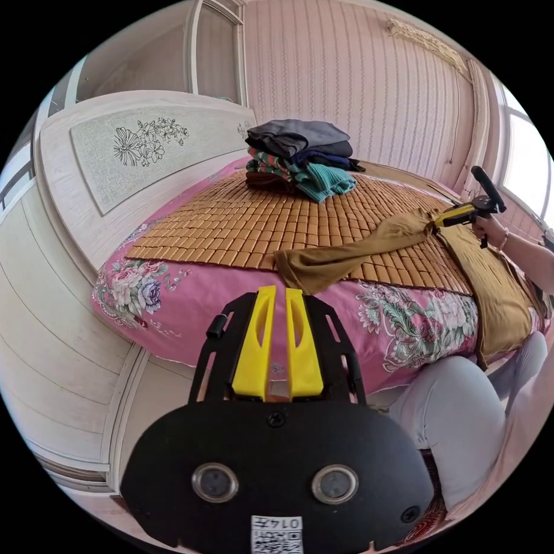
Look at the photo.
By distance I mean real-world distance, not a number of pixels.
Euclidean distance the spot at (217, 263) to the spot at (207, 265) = 23 mm
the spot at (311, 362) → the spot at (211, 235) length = 386 mm
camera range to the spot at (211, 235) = 384 mm
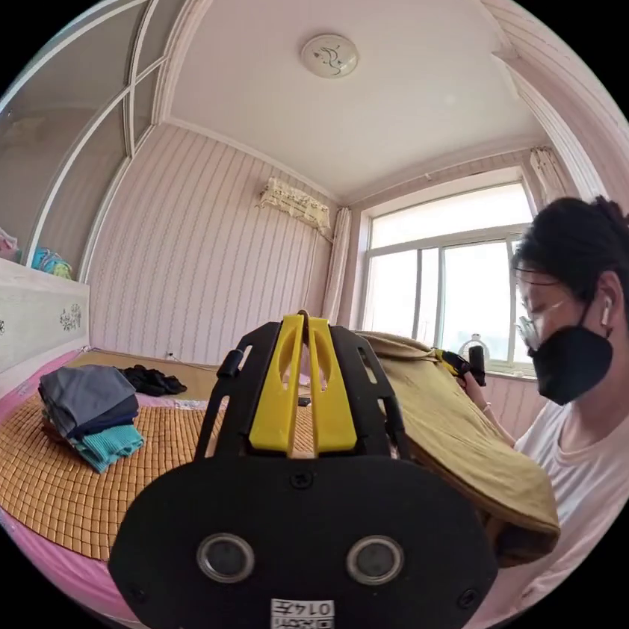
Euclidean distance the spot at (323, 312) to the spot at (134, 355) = 2258 mm
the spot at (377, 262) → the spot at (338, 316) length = 985 mm
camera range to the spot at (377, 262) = 2905 mm
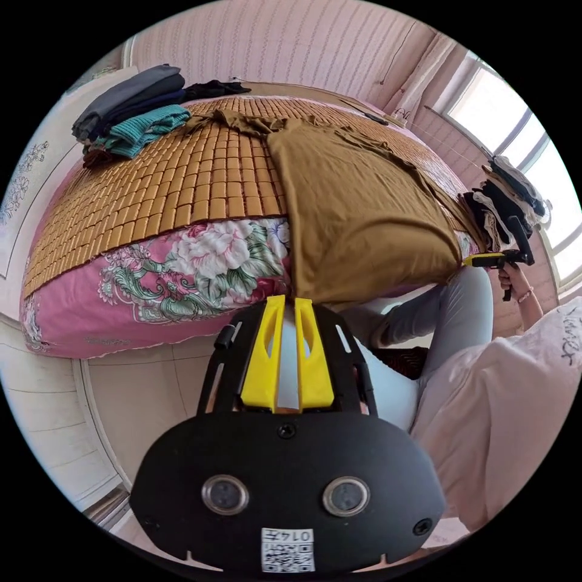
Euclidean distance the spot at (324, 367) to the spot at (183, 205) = 279 mm
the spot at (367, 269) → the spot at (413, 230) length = 159 mm
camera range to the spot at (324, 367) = 74 mm
